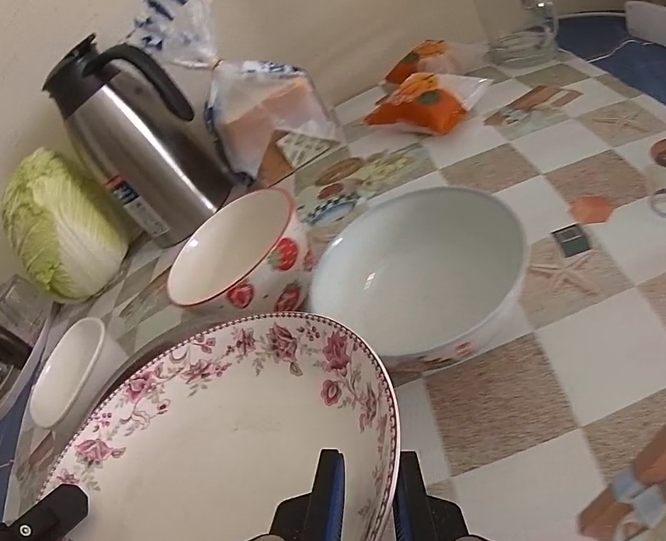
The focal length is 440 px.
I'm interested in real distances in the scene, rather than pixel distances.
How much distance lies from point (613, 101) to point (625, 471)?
0.324 metres

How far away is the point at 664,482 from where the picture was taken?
12.8cm

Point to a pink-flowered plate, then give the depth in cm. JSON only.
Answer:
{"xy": [241, 452], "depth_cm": 16.8}

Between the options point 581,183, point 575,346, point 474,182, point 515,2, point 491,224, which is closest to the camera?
point 575,346

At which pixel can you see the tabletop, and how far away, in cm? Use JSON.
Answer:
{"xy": [638, 303], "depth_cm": 19.1}

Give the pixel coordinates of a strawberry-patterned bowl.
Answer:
[241, 260]

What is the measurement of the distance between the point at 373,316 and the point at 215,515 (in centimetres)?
13.6

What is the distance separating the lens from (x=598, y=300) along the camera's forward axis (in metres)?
0.205

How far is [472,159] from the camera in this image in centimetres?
34.2

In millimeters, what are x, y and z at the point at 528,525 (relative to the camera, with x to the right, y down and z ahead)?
(83, 106, 148)

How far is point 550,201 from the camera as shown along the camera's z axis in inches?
10.64

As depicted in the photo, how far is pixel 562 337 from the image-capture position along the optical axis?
203mm

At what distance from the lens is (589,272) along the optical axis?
0.720ft

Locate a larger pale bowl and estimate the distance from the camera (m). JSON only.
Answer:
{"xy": [425, 274], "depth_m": 0.250}

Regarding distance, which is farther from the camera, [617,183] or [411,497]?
[617,183]

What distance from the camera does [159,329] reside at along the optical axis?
39.7 centimetres

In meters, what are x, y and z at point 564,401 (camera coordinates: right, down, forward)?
(0.110, 0.059, 0.179)

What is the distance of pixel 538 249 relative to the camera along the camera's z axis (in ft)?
0.815

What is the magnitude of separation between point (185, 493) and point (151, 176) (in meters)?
0.387

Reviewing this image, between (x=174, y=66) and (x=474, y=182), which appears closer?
(x=474, y=182)

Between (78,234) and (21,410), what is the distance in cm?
25.8
